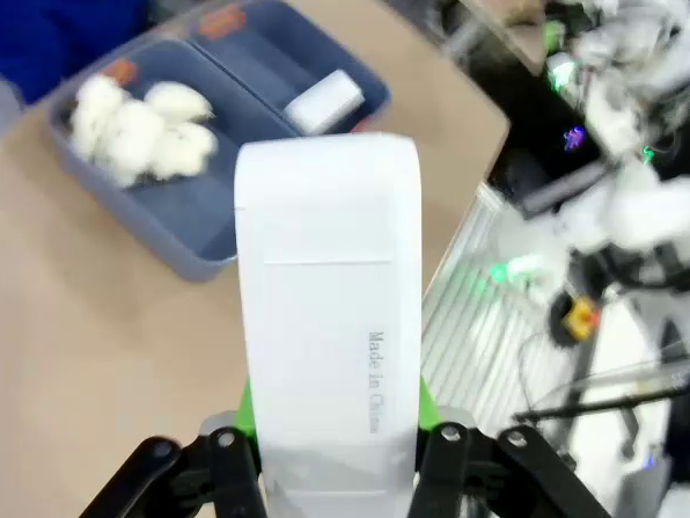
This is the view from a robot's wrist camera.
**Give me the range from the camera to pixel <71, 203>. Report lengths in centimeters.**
42.6 centimeters

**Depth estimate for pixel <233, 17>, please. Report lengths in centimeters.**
57.6 centimeters

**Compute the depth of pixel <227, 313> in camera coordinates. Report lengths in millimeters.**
479 millimeters

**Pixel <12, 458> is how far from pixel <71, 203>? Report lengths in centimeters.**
30.1 centimeters

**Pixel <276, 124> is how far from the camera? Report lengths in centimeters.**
51.0 centimeters

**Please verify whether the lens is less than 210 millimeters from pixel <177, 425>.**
no

